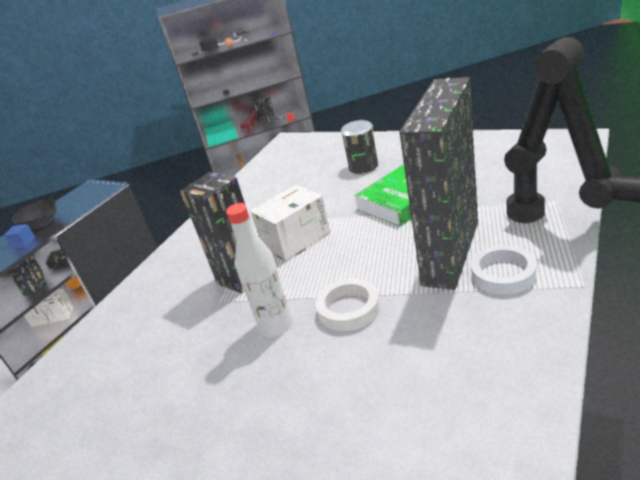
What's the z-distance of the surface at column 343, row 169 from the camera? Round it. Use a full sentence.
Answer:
The camera's distance to the surface at column 343, row 169 comes out to 137 cm.
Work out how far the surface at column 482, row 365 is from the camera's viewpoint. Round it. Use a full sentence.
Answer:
The estimated depth of the surface at column 482, row 365 from the camera is 78 cm.
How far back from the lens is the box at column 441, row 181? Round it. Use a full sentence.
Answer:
The box at column 441, row 181 appears at a camera distance of 81 cm.
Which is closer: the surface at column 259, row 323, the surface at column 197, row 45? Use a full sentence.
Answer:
Weighing the surface at column 259, row 323 against the surface at column 197, row 45 for camera distance, the nearer is the surface at column 259, row 323.
